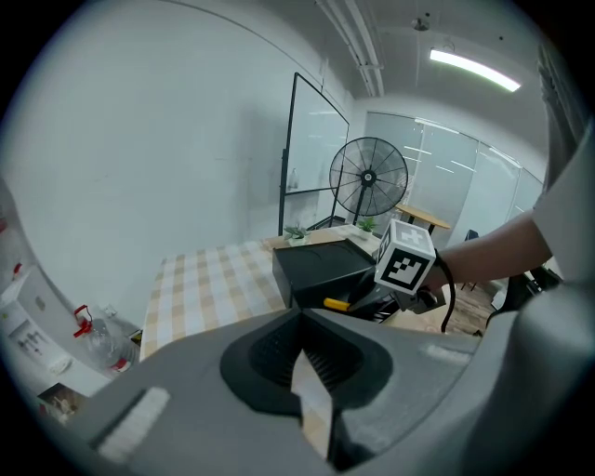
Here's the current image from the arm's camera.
Input: Which is further off, point (361,136) or point (376,145)?
Output: point (361,136)
Input: Which is further off, point (406,185) or point (324,166)?
Output: point (324,166)
Input: Which is further off, point (230,177) or point (361,244)?
Output: point (230,177)
Input: Can you tell how far point (284,282) is from the camera?
Output: 285 millimeters
Input: Determine the distance from point (361,244) to point (376,145).
Output: 1056 millimeters
Input: Based on this photo, what's the distance between point (324,166) and point (406,185)?
Output: 758 millimeters
Input: What distance is there between point (284,282) and point (230,177)?
Output: 875 millimeters
